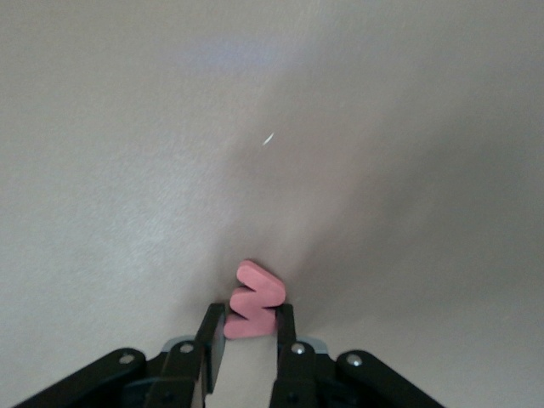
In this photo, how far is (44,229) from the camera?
0.523 ft

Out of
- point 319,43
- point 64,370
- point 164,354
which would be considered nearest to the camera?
point 164,354

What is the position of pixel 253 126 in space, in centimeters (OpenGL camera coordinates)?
(-0.9, 3.6, -15.0)

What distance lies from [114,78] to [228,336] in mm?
131

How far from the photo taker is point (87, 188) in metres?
0.156

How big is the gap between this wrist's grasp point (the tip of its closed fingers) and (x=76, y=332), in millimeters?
89

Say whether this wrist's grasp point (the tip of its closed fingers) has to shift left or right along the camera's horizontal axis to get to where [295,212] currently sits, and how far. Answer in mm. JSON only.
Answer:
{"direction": "right", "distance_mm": 21}

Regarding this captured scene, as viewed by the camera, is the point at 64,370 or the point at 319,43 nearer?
the point at 319,43

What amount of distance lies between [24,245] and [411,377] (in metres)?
0.202

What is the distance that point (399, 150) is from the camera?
0.488 feet

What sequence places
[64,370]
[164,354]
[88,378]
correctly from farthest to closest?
[64,370] > [164,354] > [88,378]

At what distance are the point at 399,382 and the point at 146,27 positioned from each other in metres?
0.172

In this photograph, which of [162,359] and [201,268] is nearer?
[162,359]

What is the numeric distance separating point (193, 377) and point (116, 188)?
0.320 ft

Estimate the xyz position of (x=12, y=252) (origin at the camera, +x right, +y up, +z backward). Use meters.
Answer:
(-0.130, -0.023, -0.161)

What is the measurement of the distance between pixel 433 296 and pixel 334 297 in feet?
0.155

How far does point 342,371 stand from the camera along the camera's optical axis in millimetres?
106

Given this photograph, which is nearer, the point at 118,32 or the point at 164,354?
the point at 164,354

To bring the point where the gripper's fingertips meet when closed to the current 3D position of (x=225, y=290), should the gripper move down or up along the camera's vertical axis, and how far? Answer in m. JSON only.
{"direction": "up", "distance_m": 0.019}

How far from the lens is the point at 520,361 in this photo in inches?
6.20

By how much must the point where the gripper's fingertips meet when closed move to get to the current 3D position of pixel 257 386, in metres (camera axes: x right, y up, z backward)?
(0.003, -0.031, 0.000)

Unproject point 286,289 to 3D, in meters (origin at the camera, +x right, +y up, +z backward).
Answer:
(0.006, -0.040, -0.158)

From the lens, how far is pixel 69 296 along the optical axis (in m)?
0.163

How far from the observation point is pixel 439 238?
0.152 meters

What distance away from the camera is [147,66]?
149 millimetres

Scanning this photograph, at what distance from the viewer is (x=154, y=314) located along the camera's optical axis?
0.531 feet

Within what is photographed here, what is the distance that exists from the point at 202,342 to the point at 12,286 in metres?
0.112
